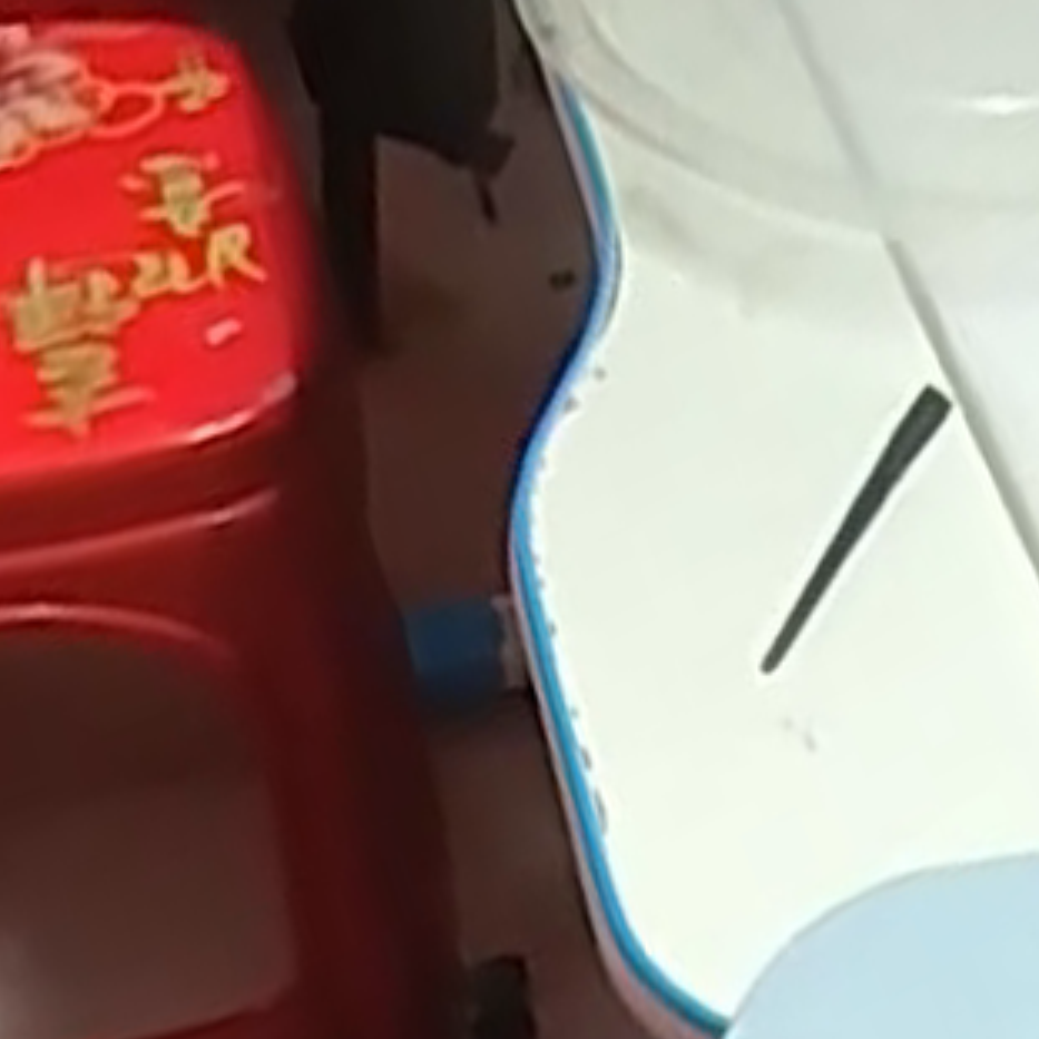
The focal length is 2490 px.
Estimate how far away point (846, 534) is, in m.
0.52
